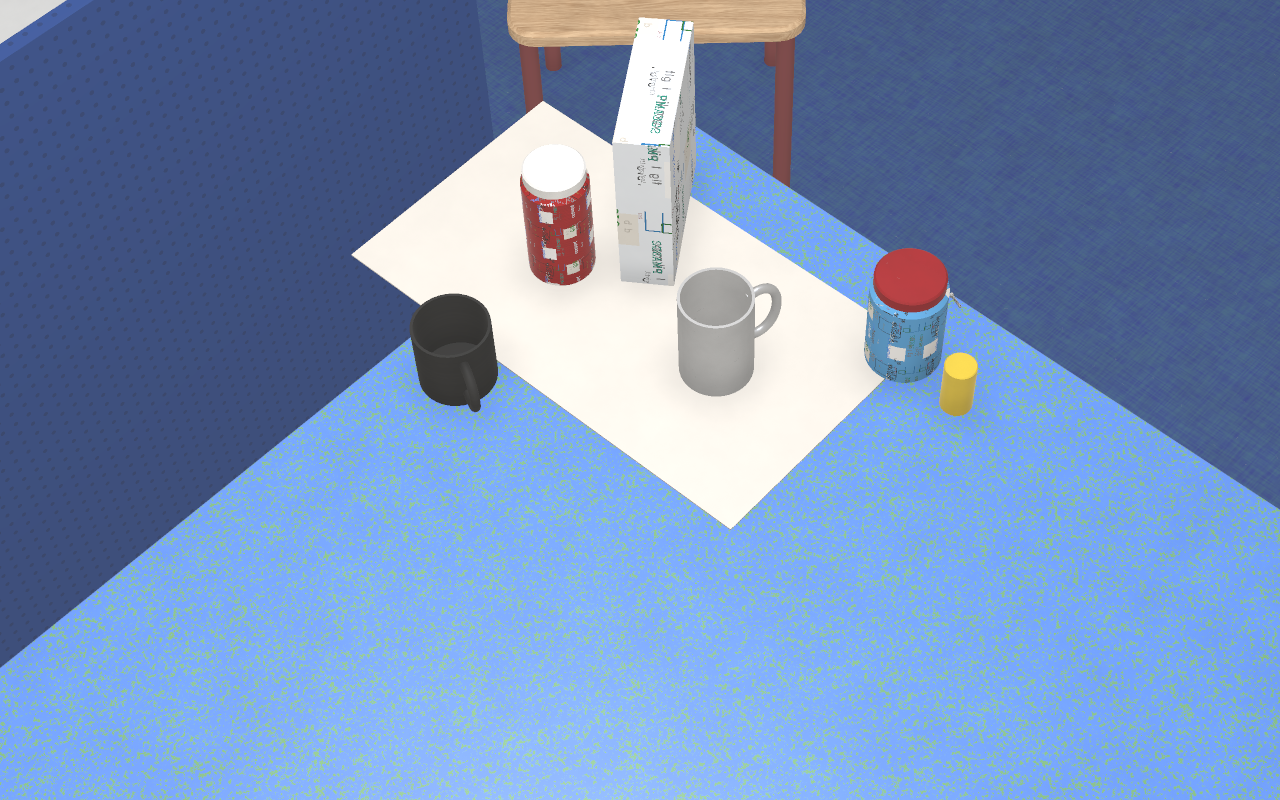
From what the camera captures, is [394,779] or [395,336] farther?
[395,336]

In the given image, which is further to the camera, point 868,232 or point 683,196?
point 868,232

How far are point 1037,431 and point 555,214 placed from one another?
0.52 metres

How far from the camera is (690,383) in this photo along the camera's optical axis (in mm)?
2148

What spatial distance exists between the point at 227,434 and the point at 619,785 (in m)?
0.97

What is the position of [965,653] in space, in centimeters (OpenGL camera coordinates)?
(29.8, -23.2, -196.8)

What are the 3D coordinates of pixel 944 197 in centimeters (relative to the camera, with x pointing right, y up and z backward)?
(50.1, 33.3, -353.4)

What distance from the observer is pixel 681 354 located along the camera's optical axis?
213.0 centimetres

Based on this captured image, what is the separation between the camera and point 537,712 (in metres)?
1.95

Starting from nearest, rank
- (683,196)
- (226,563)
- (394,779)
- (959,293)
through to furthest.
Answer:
(394,779)
(226,563)
(683,196)
(959,293)

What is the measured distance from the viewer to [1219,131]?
3.60 meters

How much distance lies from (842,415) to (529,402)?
31.2cm

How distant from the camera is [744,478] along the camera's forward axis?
208.8 centimetres

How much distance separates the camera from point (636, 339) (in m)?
2.19

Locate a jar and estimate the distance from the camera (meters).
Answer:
[906, 315], 2.061 meters

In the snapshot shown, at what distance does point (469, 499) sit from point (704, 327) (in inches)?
11.13

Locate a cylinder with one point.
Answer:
[958,384]

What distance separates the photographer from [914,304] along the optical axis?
204.8 cm

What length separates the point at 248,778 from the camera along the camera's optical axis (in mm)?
1917
